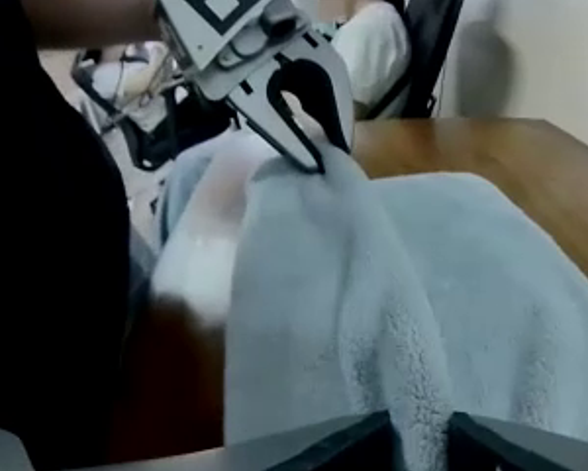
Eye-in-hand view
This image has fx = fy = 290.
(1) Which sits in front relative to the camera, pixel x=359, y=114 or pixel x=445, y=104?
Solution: Pixel x=359, y=114.
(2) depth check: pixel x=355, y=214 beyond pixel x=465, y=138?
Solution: No.
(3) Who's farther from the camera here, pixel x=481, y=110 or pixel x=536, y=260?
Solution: Pixel x=481, y=110.
